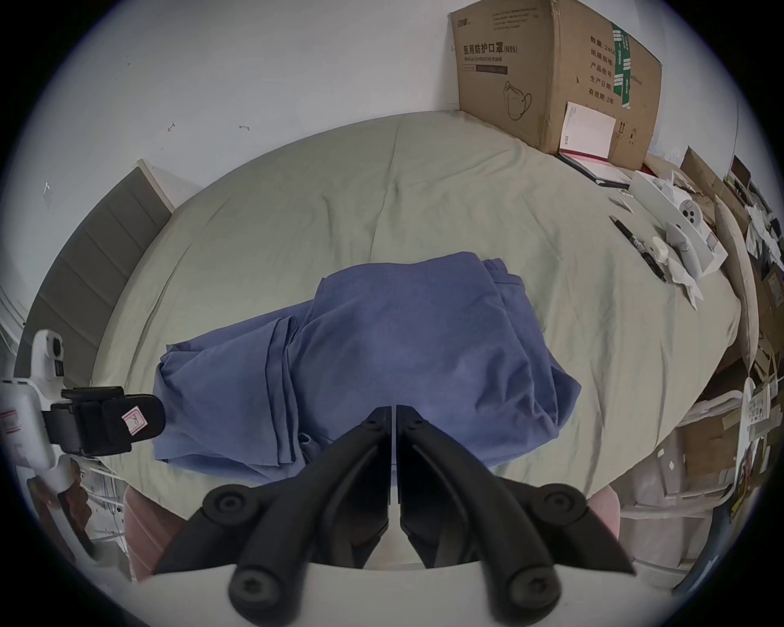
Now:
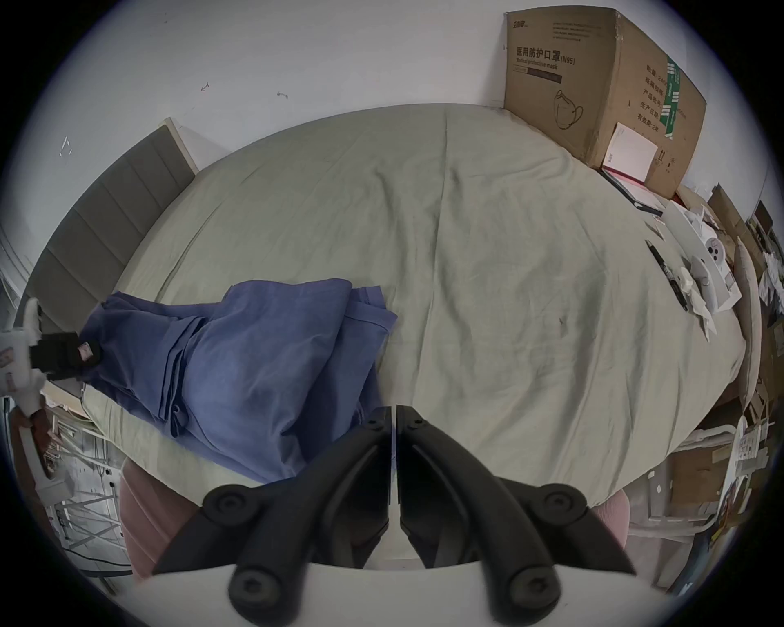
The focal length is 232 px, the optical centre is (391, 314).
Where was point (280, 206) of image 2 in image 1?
[239, 241]
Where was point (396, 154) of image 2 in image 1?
[344, 174]
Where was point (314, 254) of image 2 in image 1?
[264, 286]
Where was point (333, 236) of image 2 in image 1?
[281, 266]
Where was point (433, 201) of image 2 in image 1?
[372, 216]
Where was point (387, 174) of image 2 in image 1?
[332, 197]
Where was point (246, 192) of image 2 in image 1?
[212, 230]
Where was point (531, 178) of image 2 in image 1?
[477, 174]
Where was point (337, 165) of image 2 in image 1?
[290, 194]
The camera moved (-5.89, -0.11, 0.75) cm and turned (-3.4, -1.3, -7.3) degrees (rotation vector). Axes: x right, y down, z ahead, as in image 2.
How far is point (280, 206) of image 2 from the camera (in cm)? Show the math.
Same point in image 1: (239, 241)
Lens distortion: too large to triangulate
Estimated depth: about 34.0 cm
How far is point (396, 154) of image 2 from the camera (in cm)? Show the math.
Same point in image 1: (344, 174)
Lens distortion: too large to triangulate
Estimated depth: about 38.7 cm
